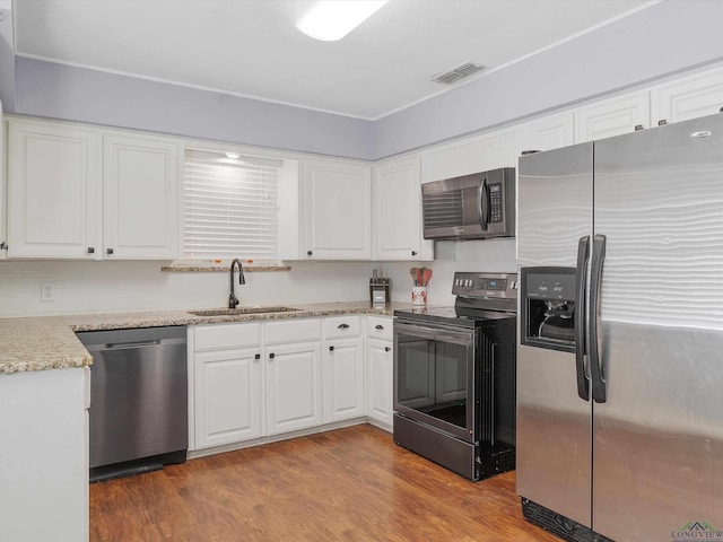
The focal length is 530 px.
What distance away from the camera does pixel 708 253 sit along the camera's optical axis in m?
1.79

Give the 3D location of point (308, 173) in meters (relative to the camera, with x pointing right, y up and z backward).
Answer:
(-0.40, 0.74, -4.02)

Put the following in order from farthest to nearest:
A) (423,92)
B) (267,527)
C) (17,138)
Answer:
(423,92), (17,138), (267,527)

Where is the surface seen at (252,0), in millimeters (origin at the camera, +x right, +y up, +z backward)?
(-492, 1221, -2410)

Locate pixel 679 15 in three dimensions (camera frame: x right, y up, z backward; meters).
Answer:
(1.39, 1.12, -2.34)

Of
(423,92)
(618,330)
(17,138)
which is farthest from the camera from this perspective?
(423,92)

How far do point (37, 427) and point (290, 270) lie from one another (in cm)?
266

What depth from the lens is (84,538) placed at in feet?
5.79

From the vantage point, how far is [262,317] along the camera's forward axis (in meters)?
3.46

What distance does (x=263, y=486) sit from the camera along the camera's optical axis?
2879mm

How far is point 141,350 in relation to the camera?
303 cm

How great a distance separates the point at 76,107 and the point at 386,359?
2.49 metres

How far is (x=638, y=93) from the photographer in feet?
8.42

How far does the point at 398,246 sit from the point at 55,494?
9.14 feet

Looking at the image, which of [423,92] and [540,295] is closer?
[540,295]

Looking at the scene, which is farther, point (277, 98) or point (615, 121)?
point (277, 98)

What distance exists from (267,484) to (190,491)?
398 mm

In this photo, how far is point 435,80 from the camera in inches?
135

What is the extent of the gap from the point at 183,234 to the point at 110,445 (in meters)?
1.35

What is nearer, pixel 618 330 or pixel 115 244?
pixel 618 330

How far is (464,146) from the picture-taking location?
3.51 m

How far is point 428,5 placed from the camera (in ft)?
8.06

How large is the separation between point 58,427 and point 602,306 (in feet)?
6.48
